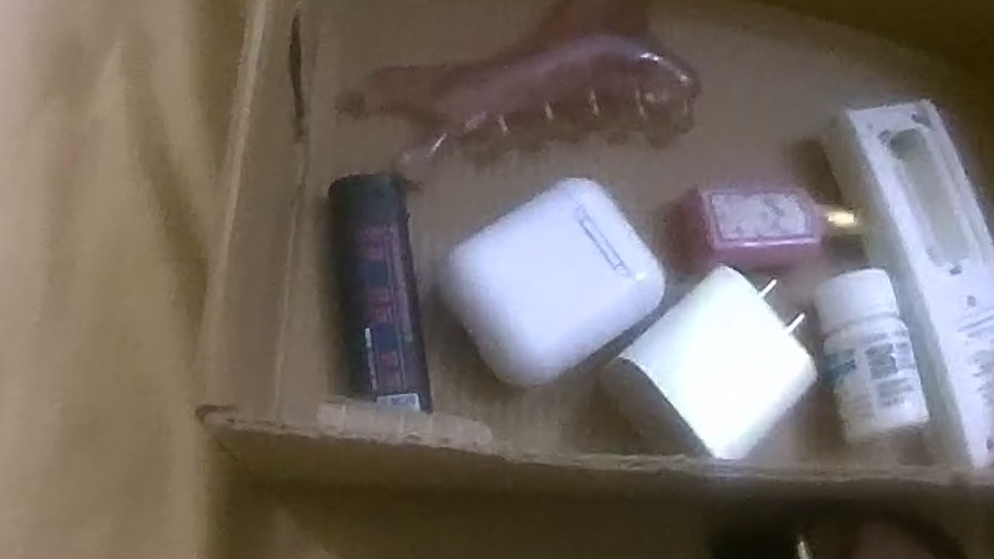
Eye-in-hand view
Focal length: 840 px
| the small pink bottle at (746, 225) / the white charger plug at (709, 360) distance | 2.0 in |
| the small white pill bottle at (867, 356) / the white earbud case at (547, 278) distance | 3.8 in |
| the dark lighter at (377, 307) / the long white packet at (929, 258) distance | 6.7 in |
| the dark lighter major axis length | 2.5 in |
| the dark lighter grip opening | 0.9 in |
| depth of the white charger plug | 7.9 in |
